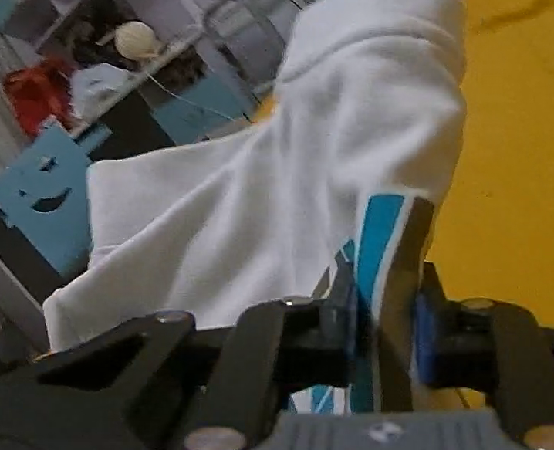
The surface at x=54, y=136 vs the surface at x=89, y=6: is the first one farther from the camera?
no

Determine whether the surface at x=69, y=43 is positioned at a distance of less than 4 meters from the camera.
yes

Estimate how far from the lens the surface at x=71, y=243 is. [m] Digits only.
2.08

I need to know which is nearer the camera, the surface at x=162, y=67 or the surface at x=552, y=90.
surface at x=552, y=90

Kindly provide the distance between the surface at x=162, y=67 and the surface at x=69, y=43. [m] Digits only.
1.06

